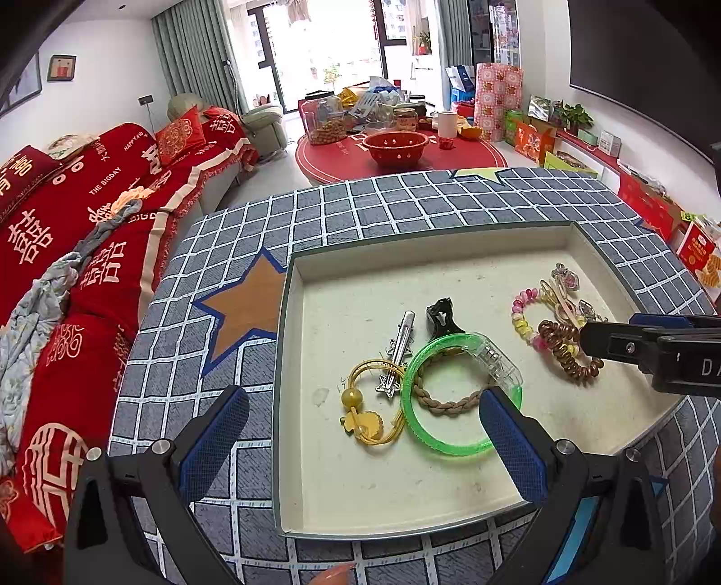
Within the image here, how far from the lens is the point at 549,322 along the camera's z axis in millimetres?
171

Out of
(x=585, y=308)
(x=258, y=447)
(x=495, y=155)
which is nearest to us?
(x=258, y=447)

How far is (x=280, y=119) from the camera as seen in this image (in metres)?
1.900

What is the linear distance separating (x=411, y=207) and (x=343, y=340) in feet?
0.651

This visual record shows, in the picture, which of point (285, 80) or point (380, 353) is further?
point (285, 80)

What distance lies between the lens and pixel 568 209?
297mm

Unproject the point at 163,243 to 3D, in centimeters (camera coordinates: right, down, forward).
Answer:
(-73.6, -23.8, 81.2)

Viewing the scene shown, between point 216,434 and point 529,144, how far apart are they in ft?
8.085

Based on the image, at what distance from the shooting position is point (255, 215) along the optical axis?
0.367 meters

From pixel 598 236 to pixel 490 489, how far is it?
0.332 meters

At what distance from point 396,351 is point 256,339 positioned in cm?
11.8

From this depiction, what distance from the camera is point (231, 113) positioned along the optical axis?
70.44 inches

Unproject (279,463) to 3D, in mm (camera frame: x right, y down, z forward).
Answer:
(-45, 82, 126)

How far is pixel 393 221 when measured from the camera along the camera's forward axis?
0.305 metres

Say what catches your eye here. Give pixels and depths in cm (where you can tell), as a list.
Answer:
- yellow elastic tie (370, 414)
- silver star clip (397, 356): 18.2 cm
- checked tabletop (406, 203): 32.9 cm
- braided tan band (446, 405)

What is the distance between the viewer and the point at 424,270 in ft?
0.794

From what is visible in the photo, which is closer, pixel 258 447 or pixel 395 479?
pixel 395 479

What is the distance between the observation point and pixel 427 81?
2.831 meters
